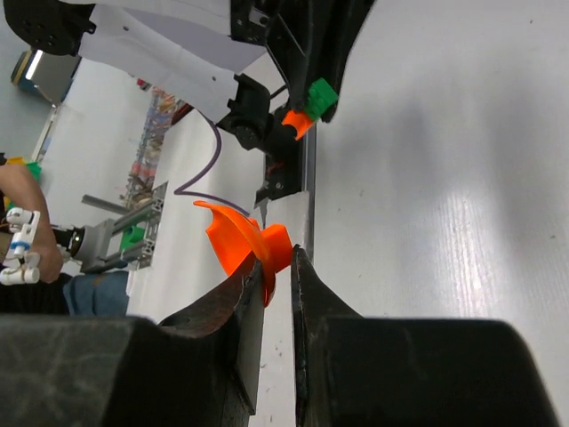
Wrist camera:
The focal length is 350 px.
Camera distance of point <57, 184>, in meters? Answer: Roughly 2.050 meters.
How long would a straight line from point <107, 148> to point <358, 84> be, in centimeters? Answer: Roughly 221.8 centimeters in a straight line.
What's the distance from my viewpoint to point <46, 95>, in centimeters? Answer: Somewhere near 83.2 centimeters.
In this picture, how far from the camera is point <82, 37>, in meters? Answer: Around 0.401 meters.
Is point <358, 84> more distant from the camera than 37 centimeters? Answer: yes
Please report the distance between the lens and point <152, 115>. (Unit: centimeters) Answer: It's roughly 241.0 centimeters from the lens.
